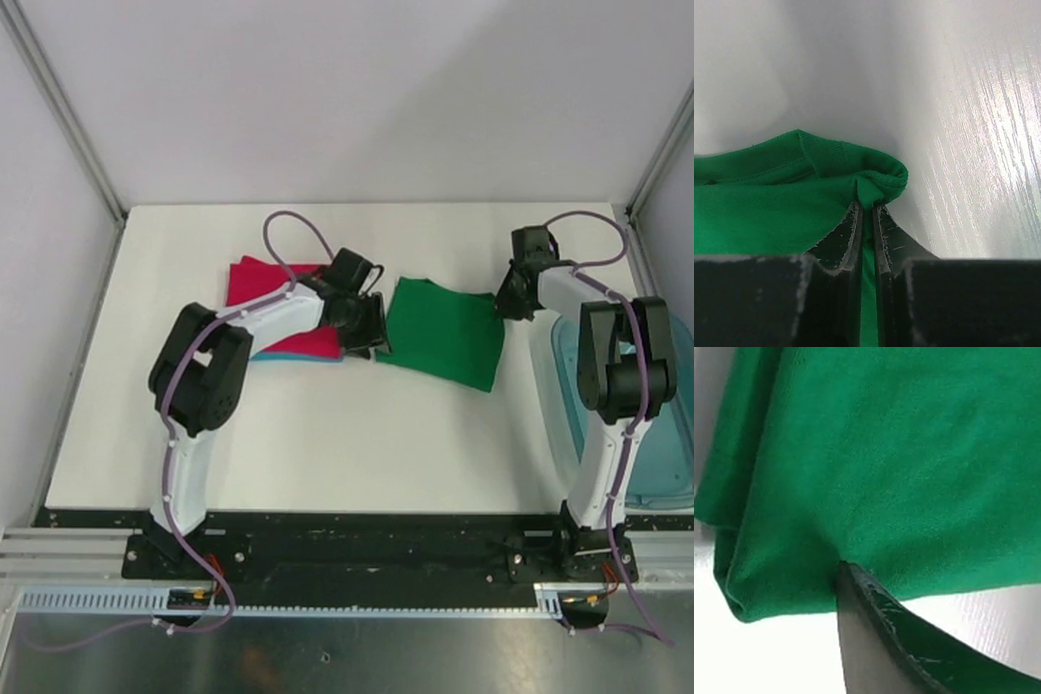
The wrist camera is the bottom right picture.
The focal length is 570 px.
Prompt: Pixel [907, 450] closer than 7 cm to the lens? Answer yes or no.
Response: no

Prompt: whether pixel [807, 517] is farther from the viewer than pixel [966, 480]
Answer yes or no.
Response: no

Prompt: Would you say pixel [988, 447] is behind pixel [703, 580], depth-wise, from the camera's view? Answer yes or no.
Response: yes

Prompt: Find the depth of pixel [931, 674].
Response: Close to 8.0 cm.

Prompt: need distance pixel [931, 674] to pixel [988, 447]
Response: Close to 11.7 cm.

